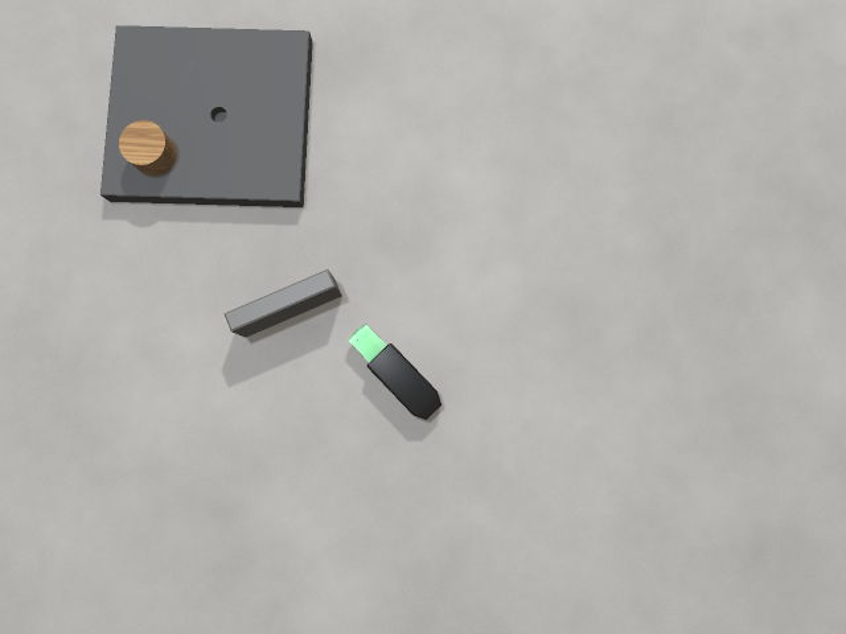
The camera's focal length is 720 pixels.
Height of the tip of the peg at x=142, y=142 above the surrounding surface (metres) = 0.016
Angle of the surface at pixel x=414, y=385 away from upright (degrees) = 90
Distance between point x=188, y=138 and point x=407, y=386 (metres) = 0.162
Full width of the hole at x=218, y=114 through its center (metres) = 0.008
